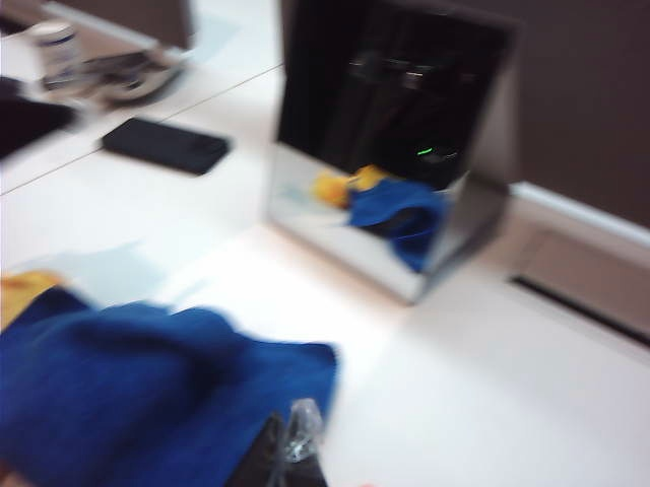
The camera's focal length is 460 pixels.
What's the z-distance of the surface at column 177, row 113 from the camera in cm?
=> Around 68.3 centimetres
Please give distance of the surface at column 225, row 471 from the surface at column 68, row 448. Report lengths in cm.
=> Around 9.3 centimetres
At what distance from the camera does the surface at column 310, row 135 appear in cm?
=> Around 44.2 centimetres
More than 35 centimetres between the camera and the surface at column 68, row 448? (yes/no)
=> No
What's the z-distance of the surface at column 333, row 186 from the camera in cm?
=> Around 44.5 centimetres
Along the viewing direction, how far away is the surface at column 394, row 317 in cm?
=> Around 41.2 centimetres
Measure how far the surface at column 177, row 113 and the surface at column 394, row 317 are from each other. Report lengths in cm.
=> Around 46.9 centimetres
